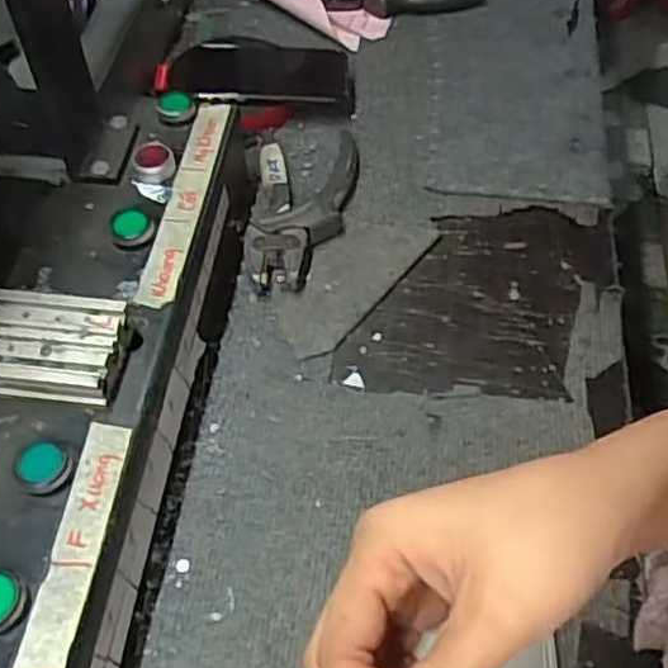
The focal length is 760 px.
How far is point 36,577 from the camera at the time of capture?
1.221 ft

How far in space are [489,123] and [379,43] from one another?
0.465 feet

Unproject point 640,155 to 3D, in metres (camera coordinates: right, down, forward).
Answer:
(0.810, -0.472, 2.019)

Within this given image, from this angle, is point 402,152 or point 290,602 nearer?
point 290,602

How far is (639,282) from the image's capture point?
1.77m

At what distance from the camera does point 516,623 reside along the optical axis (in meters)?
0.24

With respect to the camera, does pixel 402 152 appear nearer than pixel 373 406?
No

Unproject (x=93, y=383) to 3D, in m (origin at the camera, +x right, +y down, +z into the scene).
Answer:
(-0.128, 0.026, 0.406)

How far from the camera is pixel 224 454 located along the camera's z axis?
1.626 ft

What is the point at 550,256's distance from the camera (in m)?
0.60

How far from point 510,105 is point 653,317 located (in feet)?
3.83

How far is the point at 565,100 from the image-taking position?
693 mm

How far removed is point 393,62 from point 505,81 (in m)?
0.11

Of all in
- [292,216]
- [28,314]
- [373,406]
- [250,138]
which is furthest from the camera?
[250,138]

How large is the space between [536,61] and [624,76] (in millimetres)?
1729

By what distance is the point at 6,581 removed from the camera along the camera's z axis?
14.14 inches

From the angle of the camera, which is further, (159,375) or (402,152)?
(402,152)

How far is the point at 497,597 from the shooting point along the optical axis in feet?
0.78

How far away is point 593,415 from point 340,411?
0.17 metres

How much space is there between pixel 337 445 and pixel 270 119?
0.974 feet

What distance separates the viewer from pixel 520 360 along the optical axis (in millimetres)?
545

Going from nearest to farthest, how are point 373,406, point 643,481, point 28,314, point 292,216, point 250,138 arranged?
point 643,481 → point 28,314 → point 373,406 → point 292,216 → point 250,138

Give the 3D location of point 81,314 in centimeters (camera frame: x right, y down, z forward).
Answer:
(-14.1, -1.1, 42.4)
